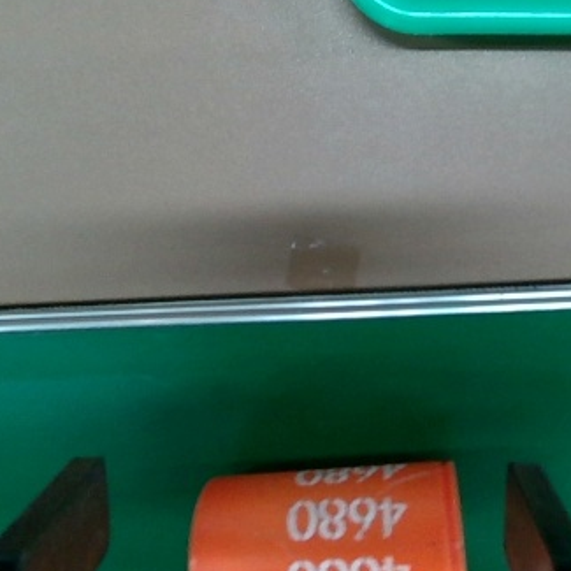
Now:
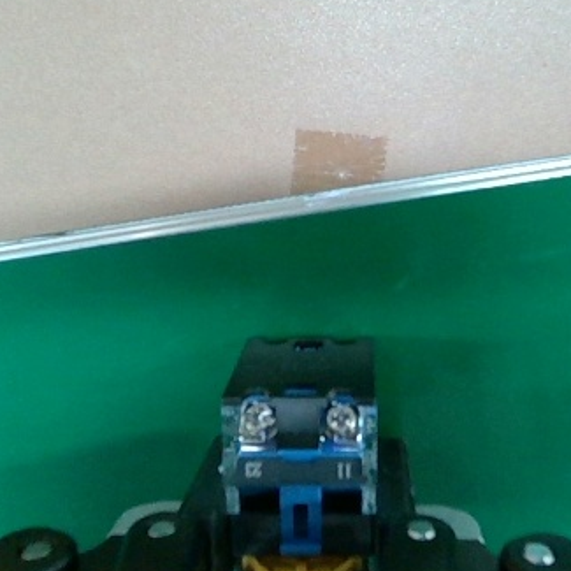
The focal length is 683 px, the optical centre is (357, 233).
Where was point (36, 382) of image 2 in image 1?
[92, 412]
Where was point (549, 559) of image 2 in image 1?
on the gripper
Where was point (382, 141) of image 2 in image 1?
[357, 250]
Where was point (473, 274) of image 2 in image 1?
[402, 370]
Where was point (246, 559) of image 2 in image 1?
moved
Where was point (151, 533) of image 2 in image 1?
on the gripper
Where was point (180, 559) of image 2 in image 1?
on the gripper
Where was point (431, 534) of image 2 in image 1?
on the gripper
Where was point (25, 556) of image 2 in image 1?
on the gripper
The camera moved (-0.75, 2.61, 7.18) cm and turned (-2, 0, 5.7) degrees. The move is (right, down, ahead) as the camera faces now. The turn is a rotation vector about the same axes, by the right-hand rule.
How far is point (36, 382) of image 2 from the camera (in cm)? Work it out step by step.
In image 1: (92, 412)
Lens distortion: small
Without the rotation = (92, 412) rotated by (2, 0, -5.7) degrees = (112, 412)
Shift in x = 112 - 36 = 76 px
Pixels from centre = 112 - 357 = -245 px
Depth = (focal length * move right - pixels from centre * move ahead) / shift = (683 * (-0.75) - (-245) * 7.18) / 76 = (-512.25 - (-1759.1)) / 76 = 1246.85 / 76 = 16.4 cm
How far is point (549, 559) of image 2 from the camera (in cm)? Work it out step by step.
In image 1: it moves with the camera, so can't triangulate
Depth by eye: about 10.6 cm
